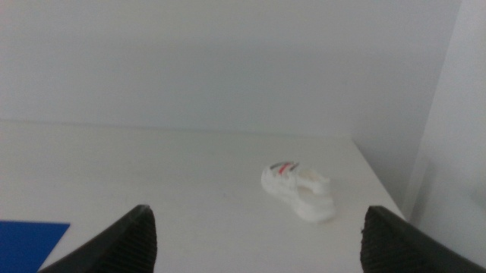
Please estimate the fingertips' distance from the shoe.
Approximately 32.6 cm.
